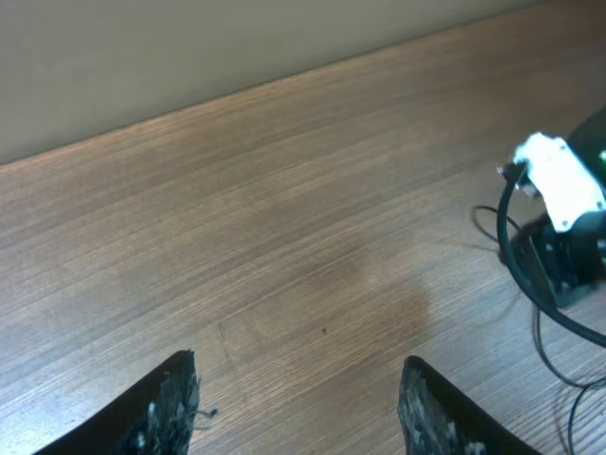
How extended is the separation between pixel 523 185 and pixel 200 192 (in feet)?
1.145

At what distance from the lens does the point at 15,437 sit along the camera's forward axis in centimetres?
37.7

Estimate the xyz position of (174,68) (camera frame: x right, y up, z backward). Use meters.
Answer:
(-0.158, 0.195, -0.503)

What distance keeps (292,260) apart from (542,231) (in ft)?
0.844

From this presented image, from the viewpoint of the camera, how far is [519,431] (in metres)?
0.427

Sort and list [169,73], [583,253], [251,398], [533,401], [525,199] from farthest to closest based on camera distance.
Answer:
[525,199]
[169,73]
[533,401]
[251,398]
[583,253]

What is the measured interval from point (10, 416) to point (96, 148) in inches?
12.02

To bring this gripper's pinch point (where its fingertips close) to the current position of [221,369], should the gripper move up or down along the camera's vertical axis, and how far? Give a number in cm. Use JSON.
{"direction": "down", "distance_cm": 11.3}

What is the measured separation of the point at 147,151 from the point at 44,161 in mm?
120

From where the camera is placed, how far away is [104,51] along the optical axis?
0.438 meters

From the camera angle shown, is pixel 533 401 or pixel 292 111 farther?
pixel 292 111

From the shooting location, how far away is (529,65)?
0.659 m

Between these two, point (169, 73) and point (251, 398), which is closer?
point (251, 398)

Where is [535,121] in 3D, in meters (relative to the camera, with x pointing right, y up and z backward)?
(0.350, 0.158, -0.610)

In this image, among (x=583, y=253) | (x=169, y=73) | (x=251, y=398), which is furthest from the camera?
(x=169, y=73)

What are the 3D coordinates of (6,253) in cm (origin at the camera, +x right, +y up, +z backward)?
(-32.5, -2.8, -44.5)

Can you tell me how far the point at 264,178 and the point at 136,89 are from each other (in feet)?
0.626

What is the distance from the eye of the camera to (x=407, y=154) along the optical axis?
0.558 m

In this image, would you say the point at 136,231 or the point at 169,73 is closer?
the point at 136,231

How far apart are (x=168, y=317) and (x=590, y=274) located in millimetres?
389

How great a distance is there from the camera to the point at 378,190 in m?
0.530

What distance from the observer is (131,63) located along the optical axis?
1.534 feet

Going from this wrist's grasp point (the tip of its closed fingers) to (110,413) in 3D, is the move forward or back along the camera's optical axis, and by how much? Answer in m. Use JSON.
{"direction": "back", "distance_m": 0.032}

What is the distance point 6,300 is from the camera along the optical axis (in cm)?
42.6

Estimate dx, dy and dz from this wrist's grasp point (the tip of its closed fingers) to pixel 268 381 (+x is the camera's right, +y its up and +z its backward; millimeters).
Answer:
(-35, -124, -326)

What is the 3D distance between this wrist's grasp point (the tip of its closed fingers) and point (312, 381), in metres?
0.354

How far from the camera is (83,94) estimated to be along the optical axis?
18.59 inches
